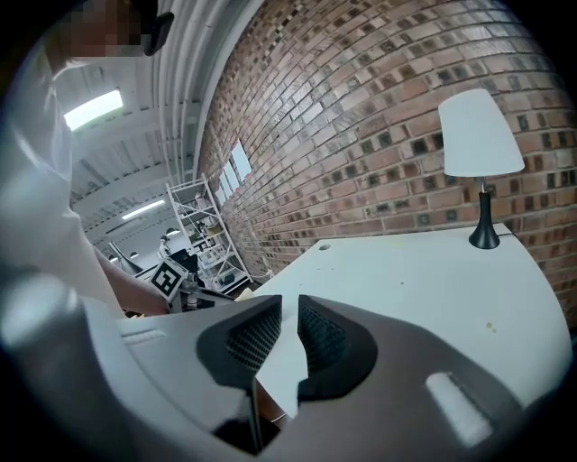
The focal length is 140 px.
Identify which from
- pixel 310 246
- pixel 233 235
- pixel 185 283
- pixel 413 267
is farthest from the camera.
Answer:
pixel 233 235

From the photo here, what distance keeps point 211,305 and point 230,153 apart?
50.96 inches

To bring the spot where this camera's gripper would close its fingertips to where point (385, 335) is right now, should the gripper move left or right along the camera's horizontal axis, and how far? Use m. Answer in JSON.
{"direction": "right", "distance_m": 0.053}

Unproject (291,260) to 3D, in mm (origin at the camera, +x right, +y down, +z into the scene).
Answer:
(13, 250, 1088)

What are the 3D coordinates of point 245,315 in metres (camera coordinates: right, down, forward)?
(-0.026, 0.051, 0.071)

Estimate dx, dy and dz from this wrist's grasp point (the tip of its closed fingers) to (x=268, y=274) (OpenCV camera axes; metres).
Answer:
(-0.249, 0.476, 1.430)

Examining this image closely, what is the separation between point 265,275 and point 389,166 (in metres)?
1.678

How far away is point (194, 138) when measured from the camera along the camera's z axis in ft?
6.728

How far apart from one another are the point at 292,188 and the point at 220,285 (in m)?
2.138

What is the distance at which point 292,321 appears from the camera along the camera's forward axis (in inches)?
11.54

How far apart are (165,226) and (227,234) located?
10.399 ft

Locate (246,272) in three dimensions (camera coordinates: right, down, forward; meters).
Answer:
(-0.757, 0.757, 2.253)

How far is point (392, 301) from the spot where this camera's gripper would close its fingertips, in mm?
268

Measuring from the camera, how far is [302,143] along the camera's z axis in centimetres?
59.3

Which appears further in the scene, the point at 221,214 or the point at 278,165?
the point at 221,214

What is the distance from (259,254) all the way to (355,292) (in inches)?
53.52

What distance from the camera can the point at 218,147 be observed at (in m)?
1.256

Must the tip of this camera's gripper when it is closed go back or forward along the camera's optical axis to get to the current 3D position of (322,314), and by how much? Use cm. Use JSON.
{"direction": "back", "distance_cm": 3.1}

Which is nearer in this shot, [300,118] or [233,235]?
[300,118]

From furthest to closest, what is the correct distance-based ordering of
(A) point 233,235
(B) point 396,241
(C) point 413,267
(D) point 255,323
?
1. (A) point 233,235
2. (B) point 396,241
3. (C) point 413,267
4. (D) point 255,323

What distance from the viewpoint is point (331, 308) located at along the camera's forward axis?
8.0 cm

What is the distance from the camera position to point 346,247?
54.6 centimetres

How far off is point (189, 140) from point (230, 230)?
1989mm

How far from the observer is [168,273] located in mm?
210

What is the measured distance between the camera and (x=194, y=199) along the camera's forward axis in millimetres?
2258

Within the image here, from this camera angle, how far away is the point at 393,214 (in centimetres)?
44.2

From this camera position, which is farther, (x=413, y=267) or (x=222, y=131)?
(x=222, y=131)
